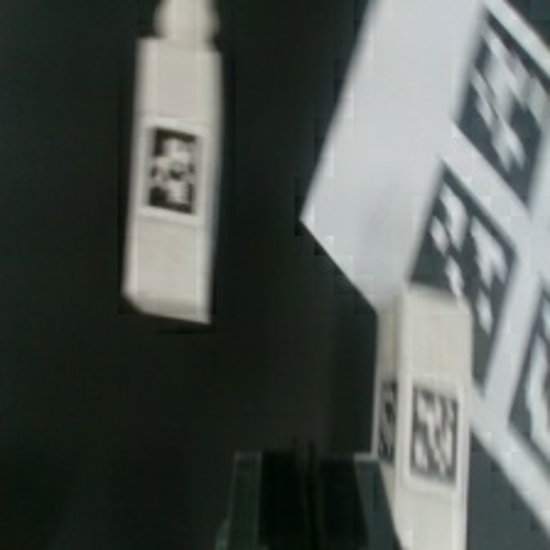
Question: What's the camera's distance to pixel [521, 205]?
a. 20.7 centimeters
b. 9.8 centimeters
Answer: a

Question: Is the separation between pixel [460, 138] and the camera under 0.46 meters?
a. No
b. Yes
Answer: b

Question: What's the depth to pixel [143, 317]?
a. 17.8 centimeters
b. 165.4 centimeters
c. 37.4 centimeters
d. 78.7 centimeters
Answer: a

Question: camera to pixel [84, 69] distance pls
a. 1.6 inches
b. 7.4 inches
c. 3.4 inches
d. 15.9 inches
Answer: b

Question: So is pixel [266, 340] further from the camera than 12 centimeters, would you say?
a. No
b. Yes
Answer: b

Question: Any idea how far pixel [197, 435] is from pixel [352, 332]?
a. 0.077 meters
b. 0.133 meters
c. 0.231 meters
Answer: a

